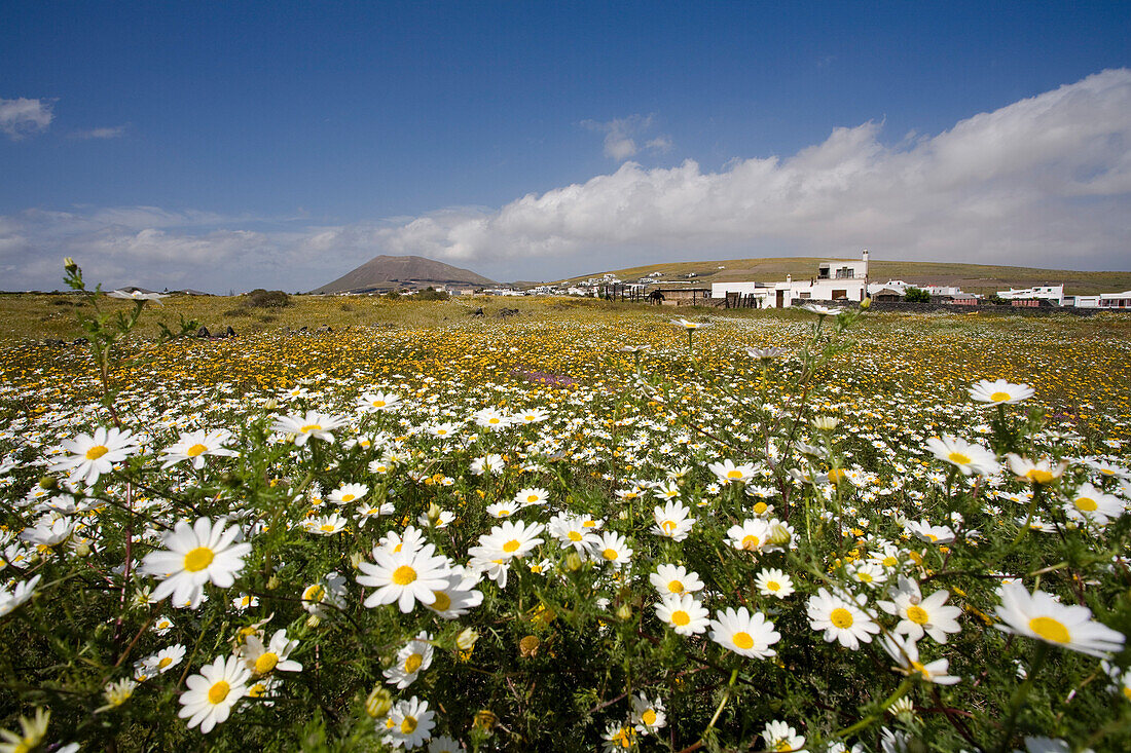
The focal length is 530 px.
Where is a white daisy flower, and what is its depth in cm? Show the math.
Pixel: (1054, 622)
Edge pixels: (997, 596), (1122, 647)
Apparent size = √((1122 - 997)² + (647 - 596)²) = 135 px
Actual size ≈ 5.0 cm
Distance from the camera = focal length × actual size / apparent size = 530 × 5.0 / 135 = 19.6 cm
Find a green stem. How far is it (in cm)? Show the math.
Pixel: (879, 711)
Edge pixels: (832, 737), (914, 681)
Apparent size = √((914 - 832)² + (737 - 681)²) = 99 px
Actual size ≈ 3.7 cm
Distance from the camera = focal length × actual size / apparent size = 530 × 3.7 / 99 = 19.8 cm
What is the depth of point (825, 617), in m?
0.204
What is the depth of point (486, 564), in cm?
20.7
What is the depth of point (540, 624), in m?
0.204
